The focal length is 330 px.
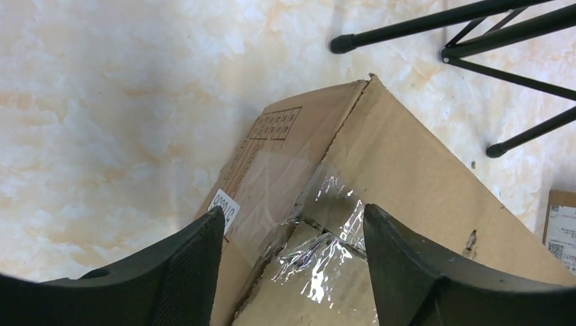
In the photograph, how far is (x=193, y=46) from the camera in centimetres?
30.2

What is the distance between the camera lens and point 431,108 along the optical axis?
1.354 feet

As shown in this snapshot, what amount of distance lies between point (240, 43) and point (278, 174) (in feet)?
0.576

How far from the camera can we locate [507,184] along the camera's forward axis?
0.476 metres

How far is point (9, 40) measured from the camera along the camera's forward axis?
25.2 cm

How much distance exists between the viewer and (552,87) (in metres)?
0.325

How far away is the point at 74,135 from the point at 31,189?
0.052 m

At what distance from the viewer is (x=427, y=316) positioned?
0.251 ft

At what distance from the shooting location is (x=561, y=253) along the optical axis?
0.485 meters

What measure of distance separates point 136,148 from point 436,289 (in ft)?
0.901

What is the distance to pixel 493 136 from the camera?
0.459 m

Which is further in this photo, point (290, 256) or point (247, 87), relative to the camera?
point (247, 87)

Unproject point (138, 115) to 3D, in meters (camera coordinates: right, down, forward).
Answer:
(-0.129, -0.041, 0.287)

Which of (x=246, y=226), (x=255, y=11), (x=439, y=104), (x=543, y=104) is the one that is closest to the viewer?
(x=246, y=226)

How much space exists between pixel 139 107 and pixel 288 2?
0.583 feet

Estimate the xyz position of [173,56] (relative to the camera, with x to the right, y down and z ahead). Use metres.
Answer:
(-0.102, -0.094, 0.296)

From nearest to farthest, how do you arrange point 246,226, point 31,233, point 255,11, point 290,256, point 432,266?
1. point 432,266
2. point 290,256
3. point 246,226
4. point 31,233
5. point 255,11

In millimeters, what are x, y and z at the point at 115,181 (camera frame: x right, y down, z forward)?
(-147, 16, 282)

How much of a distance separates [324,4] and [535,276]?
1.016 feet

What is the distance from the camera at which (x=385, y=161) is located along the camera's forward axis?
171 mm

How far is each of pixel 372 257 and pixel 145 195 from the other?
0.754 ft

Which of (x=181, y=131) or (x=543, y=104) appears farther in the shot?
(x=543, y=104)

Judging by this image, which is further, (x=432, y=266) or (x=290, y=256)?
(x=290, y=256)
